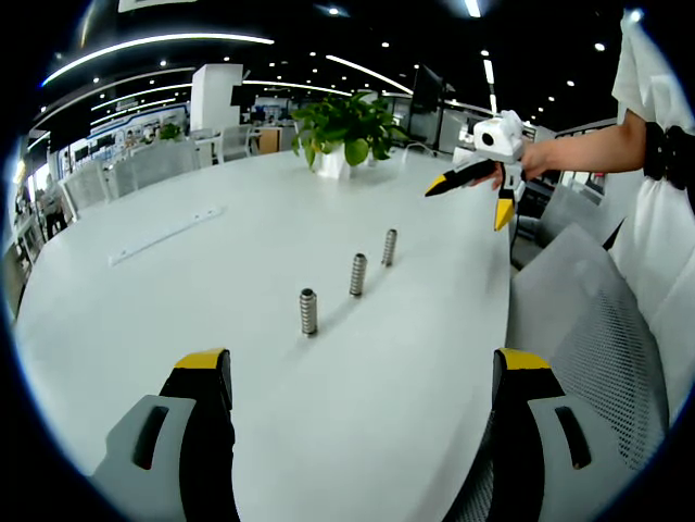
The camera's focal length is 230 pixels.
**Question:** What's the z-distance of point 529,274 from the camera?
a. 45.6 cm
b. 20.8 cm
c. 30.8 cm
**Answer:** c

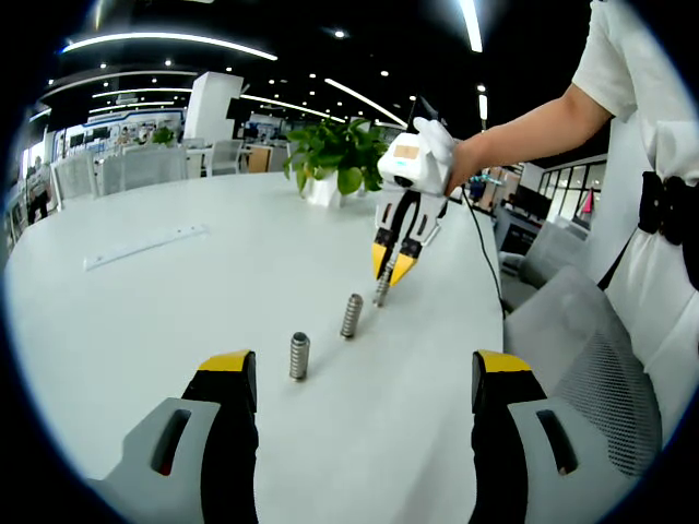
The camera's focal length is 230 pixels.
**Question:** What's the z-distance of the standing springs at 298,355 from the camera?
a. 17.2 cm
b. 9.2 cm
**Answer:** a

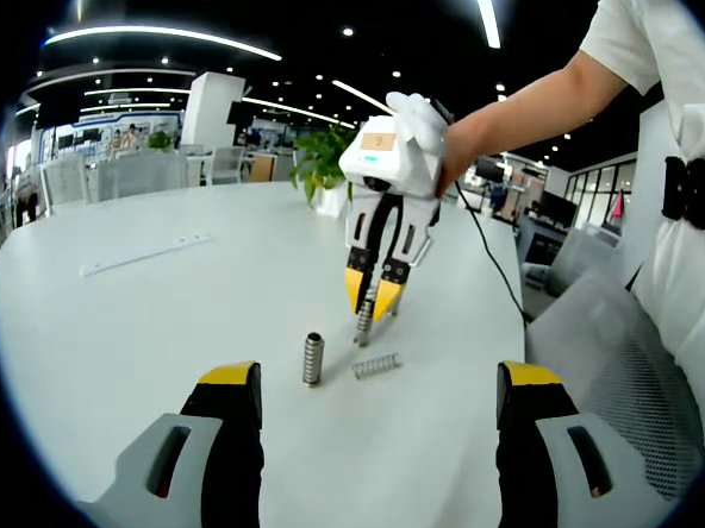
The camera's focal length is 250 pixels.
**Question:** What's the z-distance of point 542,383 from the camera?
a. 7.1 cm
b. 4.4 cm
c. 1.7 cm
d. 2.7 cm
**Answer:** a

